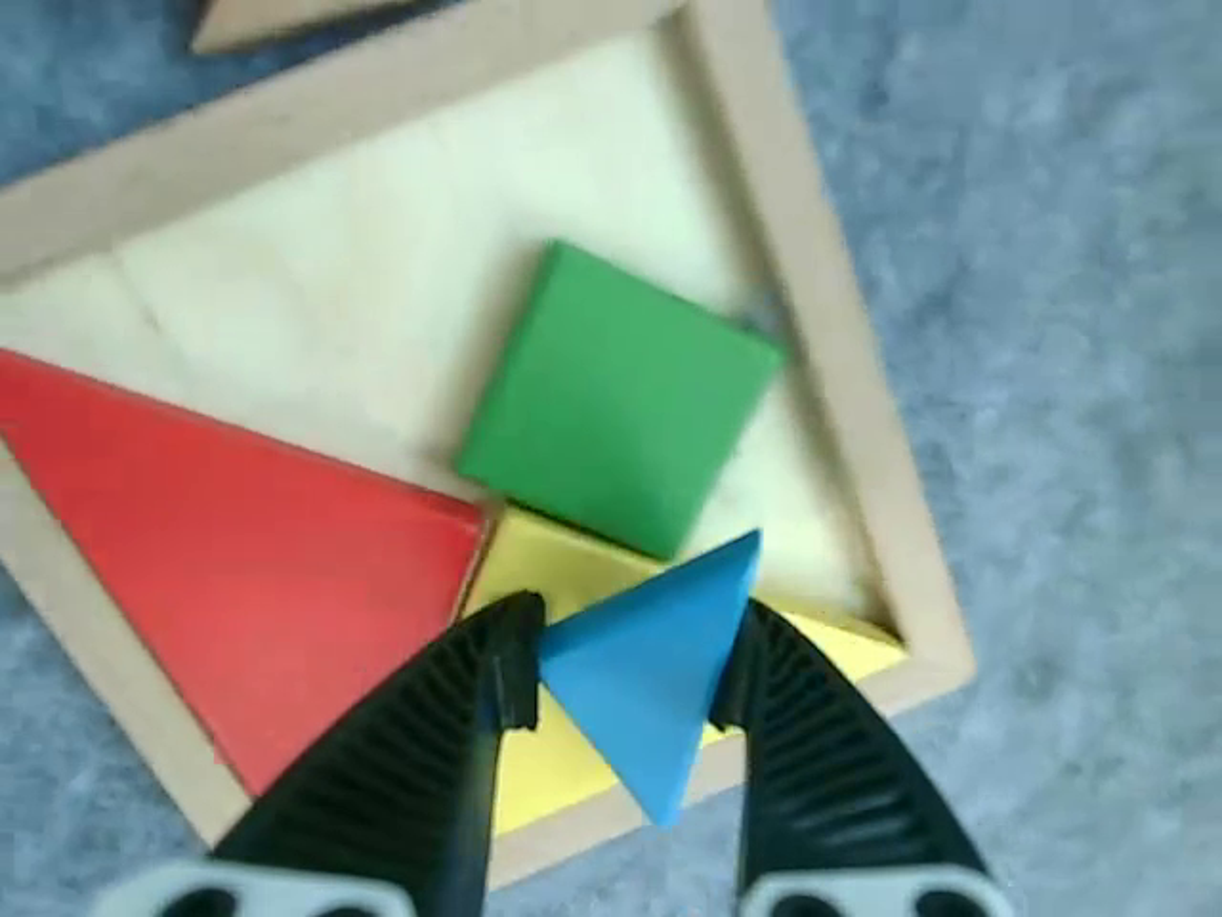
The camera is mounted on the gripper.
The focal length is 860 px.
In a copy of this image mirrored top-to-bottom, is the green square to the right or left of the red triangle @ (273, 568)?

Right

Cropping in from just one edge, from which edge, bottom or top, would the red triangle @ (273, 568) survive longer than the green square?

Top

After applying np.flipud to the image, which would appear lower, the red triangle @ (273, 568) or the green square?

The green square

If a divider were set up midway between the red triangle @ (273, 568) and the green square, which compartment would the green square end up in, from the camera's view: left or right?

Right

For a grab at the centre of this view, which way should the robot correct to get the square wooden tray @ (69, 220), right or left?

Left

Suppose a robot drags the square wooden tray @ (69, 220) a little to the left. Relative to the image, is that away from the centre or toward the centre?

Away from the centre

